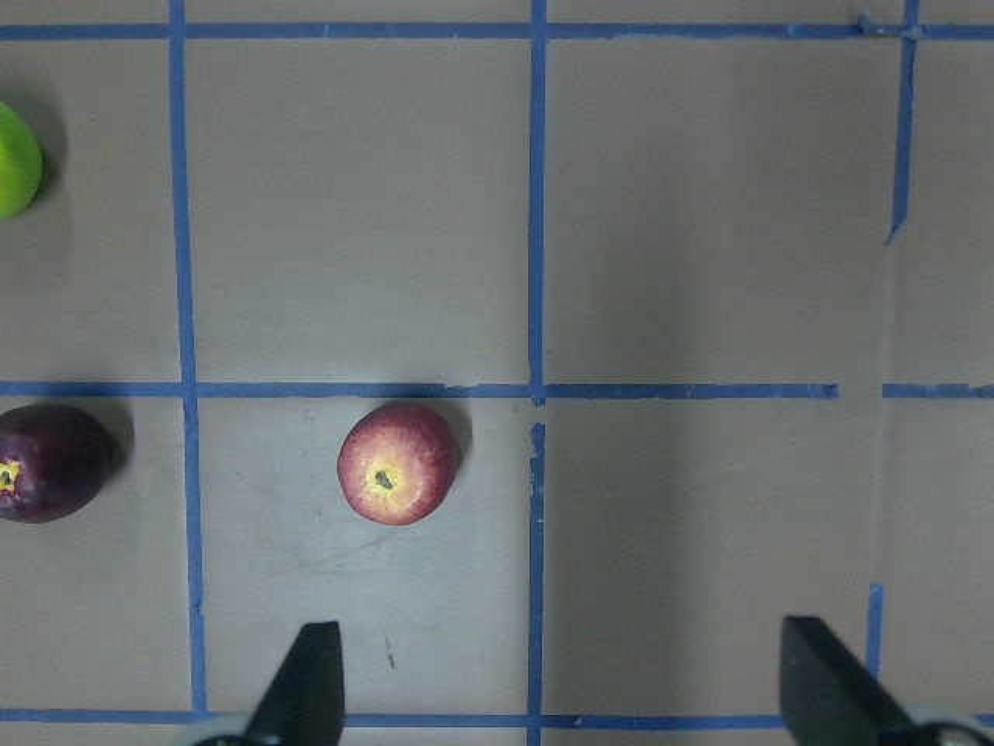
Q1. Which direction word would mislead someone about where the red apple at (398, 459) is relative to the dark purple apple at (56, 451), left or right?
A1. left

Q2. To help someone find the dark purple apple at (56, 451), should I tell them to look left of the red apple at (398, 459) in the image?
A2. yes

